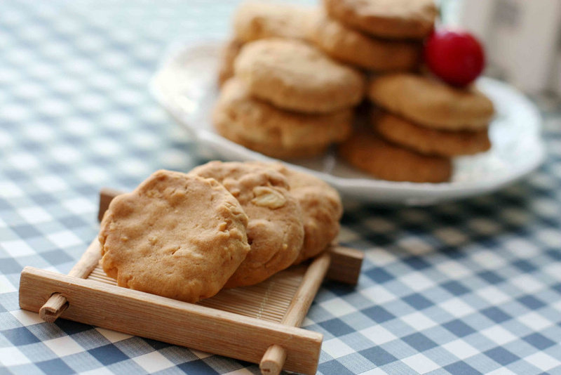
For the cookie @ (x=174, y=237), the width is 49 mm.
A gripper closing on the red cherry @ (x=454, y=56) needs an opening of about 25 mm.
Between the stack of cookie @ (x=217, y=229) and the white ceramic plate @ (x=468, y=179), the object deeper in the scene is the white ceramic plate.
